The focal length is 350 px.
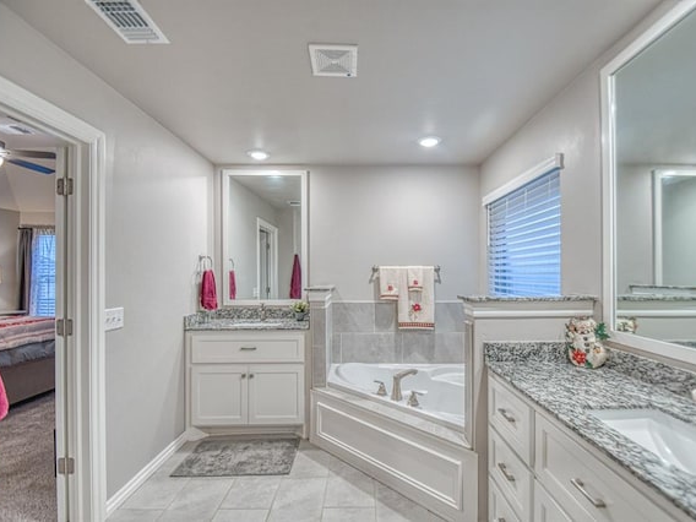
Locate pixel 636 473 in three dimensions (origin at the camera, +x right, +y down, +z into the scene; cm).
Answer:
(67, 49, 79)

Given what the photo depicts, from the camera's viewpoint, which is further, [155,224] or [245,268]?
[245,268]

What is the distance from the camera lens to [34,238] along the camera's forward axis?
19.0ft

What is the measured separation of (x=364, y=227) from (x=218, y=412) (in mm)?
2033

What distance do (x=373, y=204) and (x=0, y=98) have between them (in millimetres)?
2553

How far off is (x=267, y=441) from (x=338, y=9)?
9.56 ft

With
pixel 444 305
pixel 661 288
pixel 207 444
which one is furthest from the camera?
pixel 444 305

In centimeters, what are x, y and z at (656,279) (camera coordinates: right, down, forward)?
(129, 8, 143)

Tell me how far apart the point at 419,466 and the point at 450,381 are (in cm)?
106

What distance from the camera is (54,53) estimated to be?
166 centimetres

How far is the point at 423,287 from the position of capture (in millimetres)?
3244

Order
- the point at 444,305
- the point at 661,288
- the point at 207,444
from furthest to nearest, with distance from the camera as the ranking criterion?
the point at 444,305
the point at 207,444
the point at 661,288

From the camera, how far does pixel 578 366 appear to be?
162 centimetres

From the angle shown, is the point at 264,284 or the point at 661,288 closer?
the point at 661,288

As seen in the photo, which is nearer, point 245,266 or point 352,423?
point 352,423

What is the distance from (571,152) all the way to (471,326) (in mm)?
1126

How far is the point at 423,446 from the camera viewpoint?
78.8 inches

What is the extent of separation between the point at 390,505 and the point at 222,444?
1.47 metres

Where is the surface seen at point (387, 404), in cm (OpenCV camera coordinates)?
(27, 96, 234)

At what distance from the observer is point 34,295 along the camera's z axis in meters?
5.78

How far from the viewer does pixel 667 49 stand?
1343 millimetres

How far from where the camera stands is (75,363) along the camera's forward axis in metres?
1.84

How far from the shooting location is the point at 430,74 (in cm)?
183
